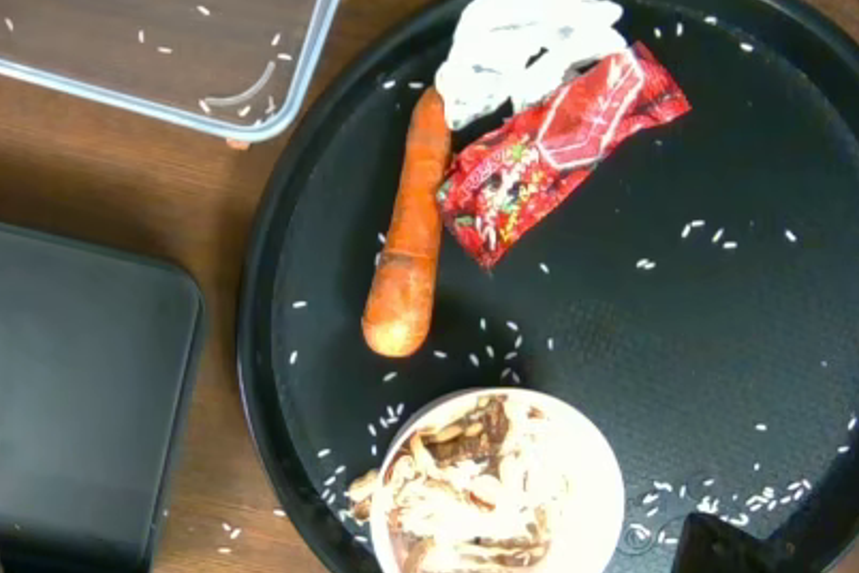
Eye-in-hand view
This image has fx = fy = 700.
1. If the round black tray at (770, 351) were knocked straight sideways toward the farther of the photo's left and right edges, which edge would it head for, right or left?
left
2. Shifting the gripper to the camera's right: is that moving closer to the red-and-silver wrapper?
yes
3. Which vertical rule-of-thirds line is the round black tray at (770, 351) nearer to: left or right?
right
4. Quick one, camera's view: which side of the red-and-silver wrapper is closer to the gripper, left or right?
left
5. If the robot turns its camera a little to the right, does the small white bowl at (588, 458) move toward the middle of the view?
yes
